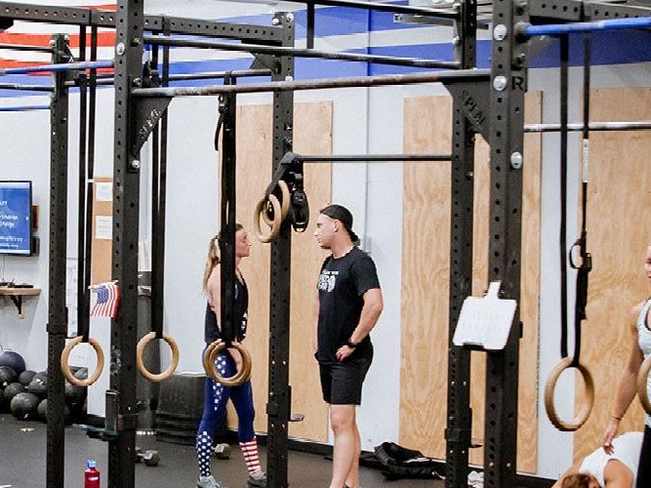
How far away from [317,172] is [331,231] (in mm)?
2261

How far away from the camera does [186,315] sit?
1122 cm

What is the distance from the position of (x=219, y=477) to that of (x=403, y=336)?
1478mm

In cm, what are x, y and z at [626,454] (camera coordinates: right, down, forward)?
(146, 103, 774)

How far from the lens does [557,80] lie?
9298 mm

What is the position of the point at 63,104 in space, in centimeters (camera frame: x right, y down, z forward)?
(-130, -69, 768)

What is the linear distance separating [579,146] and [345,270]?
195 cm

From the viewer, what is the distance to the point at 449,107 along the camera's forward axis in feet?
30.9

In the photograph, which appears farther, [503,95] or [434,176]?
[434,176]

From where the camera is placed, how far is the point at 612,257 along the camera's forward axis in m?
8.80

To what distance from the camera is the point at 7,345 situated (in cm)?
1273

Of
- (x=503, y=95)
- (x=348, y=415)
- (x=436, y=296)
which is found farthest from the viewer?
(x=436, y=296)

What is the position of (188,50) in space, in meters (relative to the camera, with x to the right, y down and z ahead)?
(-0.97, -1.38, 11.05)

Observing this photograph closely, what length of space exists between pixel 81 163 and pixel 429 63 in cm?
160

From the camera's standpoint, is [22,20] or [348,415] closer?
[22,20]

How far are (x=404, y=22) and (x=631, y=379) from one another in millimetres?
4358

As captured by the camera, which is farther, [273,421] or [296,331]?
[296,331]

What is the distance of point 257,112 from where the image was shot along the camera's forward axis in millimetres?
10617

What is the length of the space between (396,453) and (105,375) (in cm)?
278

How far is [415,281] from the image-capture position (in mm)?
9818

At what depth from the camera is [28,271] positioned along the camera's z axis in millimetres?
12720

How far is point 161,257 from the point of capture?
6.00 metres

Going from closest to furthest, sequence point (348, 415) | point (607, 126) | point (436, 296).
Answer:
1. point (607, 126)
2. point (348, 415)
3. point (436, 296)
